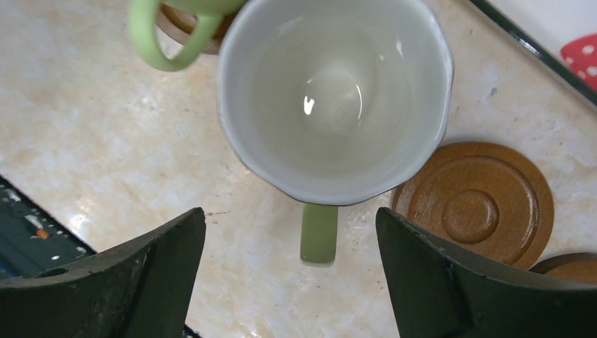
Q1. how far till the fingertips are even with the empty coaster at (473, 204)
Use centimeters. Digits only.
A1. 4.2

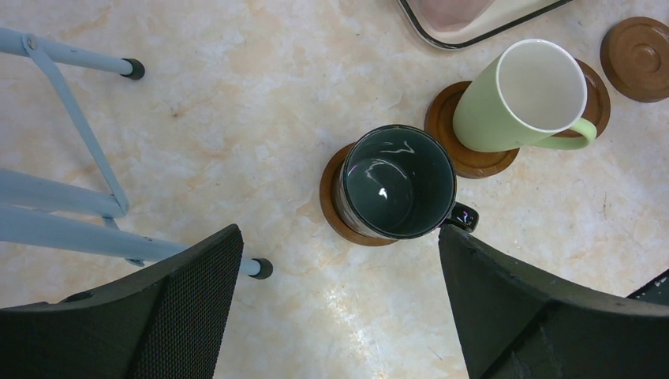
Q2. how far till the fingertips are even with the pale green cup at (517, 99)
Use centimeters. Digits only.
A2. 20.2

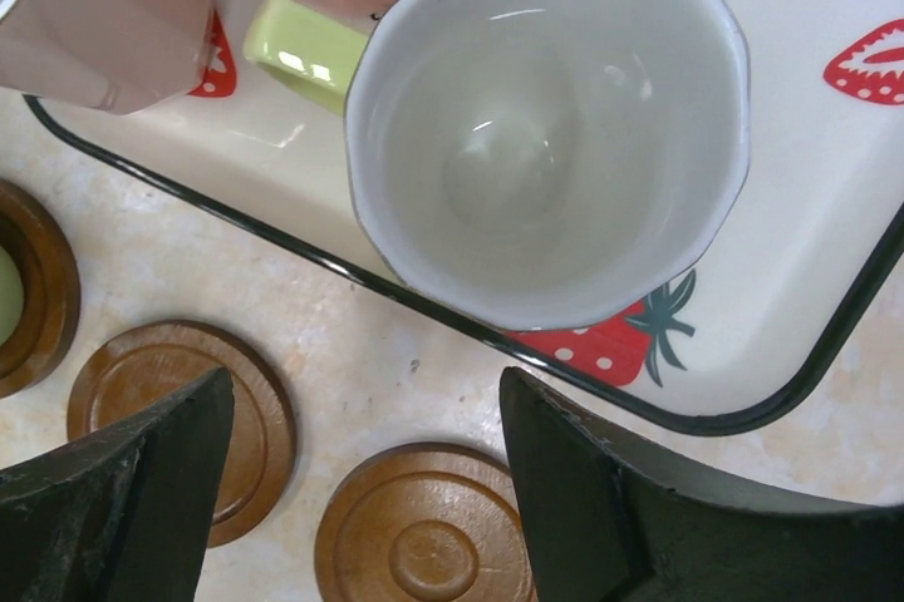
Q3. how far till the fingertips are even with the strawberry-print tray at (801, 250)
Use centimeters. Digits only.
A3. 7.3

